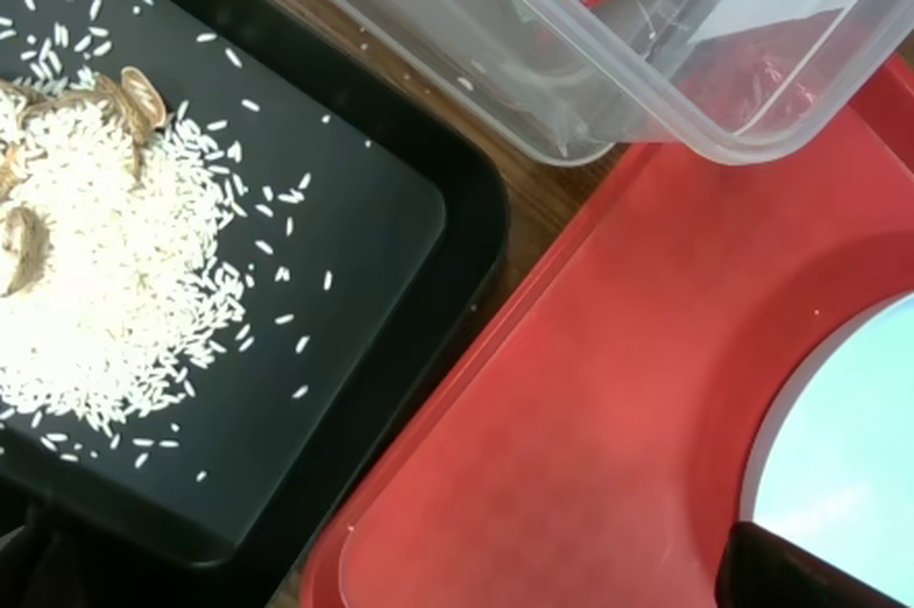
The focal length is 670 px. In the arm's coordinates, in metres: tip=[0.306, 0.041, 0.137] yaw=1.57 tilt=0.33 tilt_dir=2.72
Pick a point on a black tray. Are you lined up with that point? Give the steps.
Black tray: at (193, 546)
Going straight down, the gripper lands at: (339, 351)
Gap right in the image ≈ -0.054 m
Gap up in the image ≈ -0.073 m
Image right, in the arm's axes = (cos(yaw), sin(yaw)) = (cos(1.57), sin(1.57)) = (0.001, 1.000)
Image up, in the arm's axes = (-sin(yaw), cos(yaw)) = (-1.000, 0.001)
Move = gap right × image right + gap up × image up = -0.054 × (0.001, 1.000) + (-0.073) × (-1.000, 0.001) = (0.073, -0.054) m
New position = tip + move = (0.306, 0.041) + (0.073, -0.054) = (0.379, -0.013) m
Length of the move = √(0.073² + (-0.054)²) = 0.091 m
Lined up (within 0.02 m)? 0.091 ≥ 0.02, so no
